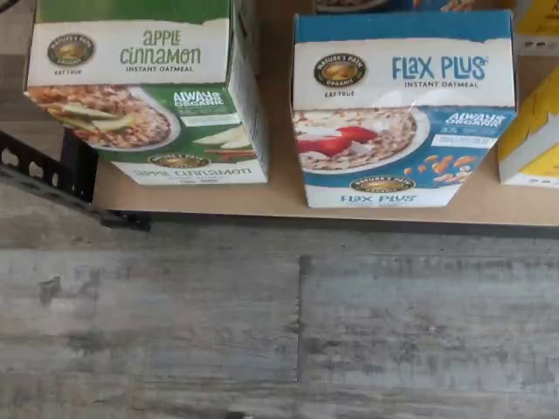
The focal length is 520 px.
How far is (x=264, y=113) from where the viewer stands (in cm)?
46.2

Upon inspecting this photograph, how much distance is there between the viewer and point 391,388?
53.4 cm

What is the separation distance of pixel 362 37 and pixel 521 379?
1.280 feet

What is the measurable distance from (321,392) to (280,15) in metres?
0.387

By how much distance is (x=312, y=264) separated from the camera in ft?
1.850

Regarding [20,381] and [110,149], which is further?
[20,381]

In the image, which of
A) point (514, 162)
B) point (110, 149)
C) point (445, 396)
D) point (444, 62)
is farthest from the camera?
point (445, 396)

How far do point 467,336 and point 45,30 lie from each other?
45.6 cm

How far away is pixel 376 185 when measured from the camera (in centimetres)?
40.8

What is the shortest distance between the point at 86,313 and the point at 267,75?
0.323 meters

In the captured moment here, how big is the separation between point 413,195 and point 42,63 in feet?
0.929

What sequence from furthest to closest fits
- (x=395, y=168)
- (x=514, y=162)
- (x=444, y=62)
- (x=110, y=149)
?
1. (x=514, y=162)
2. (x=110, y=149)
3. (x=395, y=168)
4. (x=444, y=62)

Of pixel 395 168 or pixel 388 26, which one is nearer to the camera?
pixel 388 26

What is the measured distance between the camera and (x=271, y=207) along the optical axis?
0.499 meters

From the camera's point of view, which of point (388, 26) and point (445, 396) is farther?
point (445, 396)

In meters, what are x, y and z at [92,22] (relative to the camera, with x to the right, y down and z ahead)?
(-0.118, -0.120, 0.323)

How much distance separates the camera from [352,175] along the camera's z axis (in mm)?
388

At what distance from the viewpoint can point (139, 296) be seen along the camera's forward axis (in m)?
0.579

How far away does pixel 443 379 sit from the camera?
0.530m

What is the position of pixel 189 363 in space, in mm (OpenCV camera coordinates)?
(-104, 153, 560)

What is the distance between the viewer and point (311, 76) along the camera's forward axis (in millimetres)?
300

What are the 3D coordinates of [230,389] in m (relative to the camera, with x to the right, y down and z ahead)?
(-0.059, 0.178, 0.551)

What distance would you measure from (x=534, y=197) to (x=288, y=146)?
22.9 centimetres
